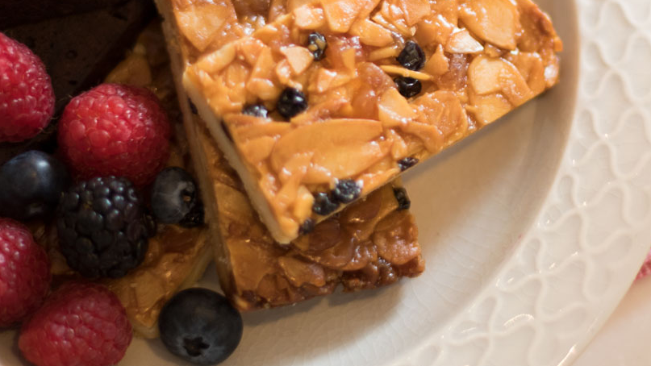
- How far does the almond florentine bar near [360, 69] lie from the point of view of this shot? Reply in plain English.
- The distance from the camera to the almond florentine bar near [360, 69] is 225 mm.
- The surface at [402, 76] is how far from the camera? Reply in plain English.
- The camera depth at the surface at [402, 76] is 227 mm.
- Quick one: depth of the surface at [98, 199]? Reply in plain English.
- The depth of the surface at [98, 199] is 215 mm.
- How far apart are the surface at [98, 199] and the almond florentine bar near [360, 69] in real space, point to point? Reply in plain English.
- The vector from the surface at [98, 199] to the almond florentine bar near [360, 69] has a length of 50 mm.
- Estimate the camera's range to the surface at [398, 64]. Reply in plain English.
- The image puts the surface at [398, 64] at a depth of 228 mm.
- Where along the depth axis is the surface at [487, 176], counting from the camera? Reply in plain English.
- Seen from the camera, the surface at [487, 176] lies at a depth of 243 mm.
